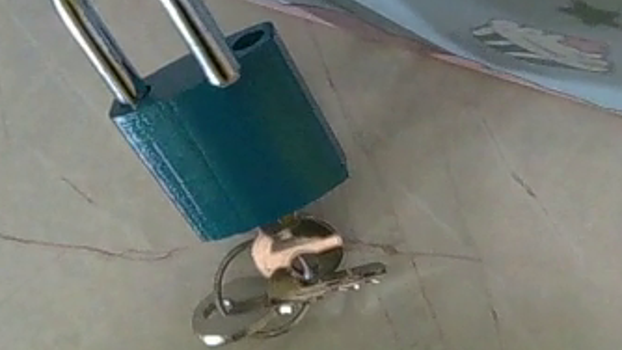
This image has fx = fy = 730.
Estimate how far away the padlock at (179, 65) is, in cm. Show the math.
Actual size: about 2.0 cm
Edge pixels: (113, 103), (246, 28)
Size in pixels = sqrt((246 - 113)^2 + (103 - 28)^2) = 153 px
Distance from the camera = focal length * actual size / size in pixels = 730 * 2.0 / 153 = 9.5 cm
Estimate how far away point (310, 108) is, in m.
0.10
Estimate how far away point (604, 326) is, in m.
0.11
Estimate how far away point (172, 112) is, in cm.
9.2
